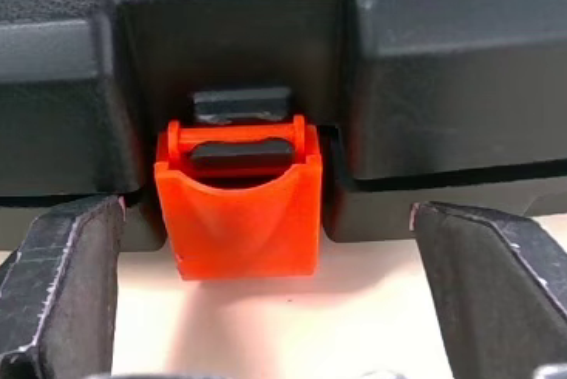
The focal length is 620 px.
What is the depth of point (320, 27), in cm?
9.2
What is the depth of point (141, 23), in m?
0.092
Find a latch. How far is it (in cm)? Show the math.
Pixel: (243, 204)
Edge pixels: (159, 203), (321, 194)
Apparent size = √((321 − 159)² + (203 − 194)²) = 162 px
Actual size ≈ 2.7 cm
Distance from the camera = focal length × actual size / apparent size = 620 × 2.7 / 162 = 10.3 cm
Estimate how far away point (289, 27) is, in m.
0.092
